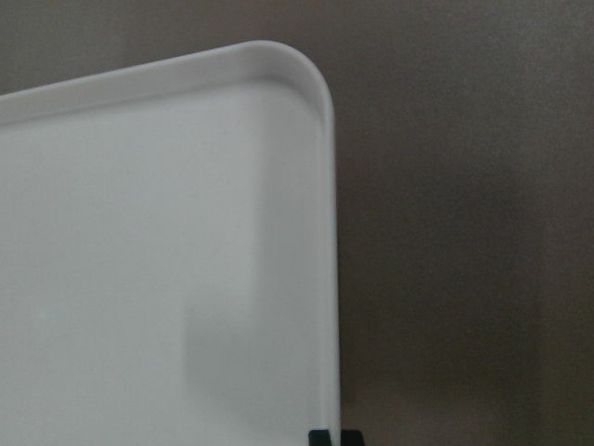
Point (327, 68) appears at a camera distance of 221 mm.
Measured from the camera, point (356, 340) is 195 mm away.
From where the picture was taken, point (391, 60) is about 208 mm away.
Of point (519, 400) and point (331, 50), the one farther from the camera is point (331, 50).
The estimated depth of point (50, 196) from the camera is 242 mm.
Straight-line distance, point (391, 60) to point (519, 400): 159 mm.
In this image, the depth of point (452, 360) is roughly 180 mm.
